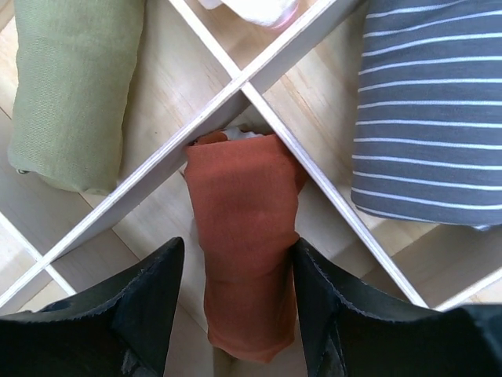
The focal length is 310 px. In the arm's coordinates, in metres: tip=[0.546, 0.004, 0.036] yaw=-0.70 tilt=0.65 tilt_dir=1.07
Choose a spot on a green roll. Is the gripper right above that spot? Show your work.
Green roll: pixel (70, 86)
Going straight down, the gripper lands at: (239, 241)
Gap right in the picture ≈ -0.057 m
Gap up in the picture ≈ 0.068 m
Picture right, in the arm's axes = (cos(yaw), sin(yaw)) = (cos(-0.70), sin(-0.70)) = (0.765, -0.644)
Picture up, in the arm's axes = (-sin(yaw), cos(yaw)) = (0.644, 0.765)
Move = gap right × picture right + gap up × picture up = -0.057 × (0.765, -0.644) + 0.068 × (0.644, 0.765) = (0.000, 0.089) m
Target = tip + move = (0.546, 0.004) + (0.000, 0.089) = (0.546, 0.093) m
Distance to move = √(0.000² + 0.089²) = 0.089 m
Lined up (within 0.02 m)? 0.089 ≥ 0.02, so no
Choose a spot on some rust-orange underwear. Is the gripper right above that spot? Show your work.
Rust-orange underwear: pixel (243, 236)
Going straight down, the gripper lands at: (239, 241)
Gap right in the picture ≈ 0.006 m
Gap up in the picture ≈ 0.013 m
Picture right, in the arm's axes = (cos(yaw), sin(yaw)) = (cos(-0.70), sin(-0.70)) = (0.765, -0.644)
Picture up, in the arm's axes = (-sin(yaw), cos(yaw)) = (0.644, 0.765)
Move = gap right × picture right + gap up × picture up = 0.006 × (0.765, -0.644) + 0.013 × (0.644, 0.765) = (0.013, 0.006) m
Target = tip + move = (0.546, 0.004) + (0.013, 0.006) = (0.559, 0.010) m
Distance to move = √(0.013² + 0.006²) = 0.014 m
Lined up (within 0.02 m)? 0.014 < 0.02, so yes
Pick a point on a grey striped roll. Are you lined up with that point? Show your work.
Grey striped roll: pixel (431, 118)
Going straight down, the gripper lands at: (239, 241)
Gap right in the picture ≈ 0.069 m
Gap up in the picture ≈ 0.058 m
Picture right, in the arm's axes = (cos(yaw), sin(yaw)) = (cos(-0.70), sin(-0.70)) = (0.765, -0.644)
Picture up, in the arm's axes = (-sin(yaw), cos(yaw)) = (0.644, 0.765)
Move = gap right × picture right + gap up × picture up = 0.069 × (0.765, -0.644) + 0.058 × (0.644, 0.765) = (0.090, 0.000) m
Target = tip + move = (0.546, 0.004) + (0.090, 0.000) = (0.636, 0.004) m
Distance to move = √(0.090² + 0.000²) = 0.090 m
Lined up (within 0.02 m)? 0.090 ≥ 0.02, so no
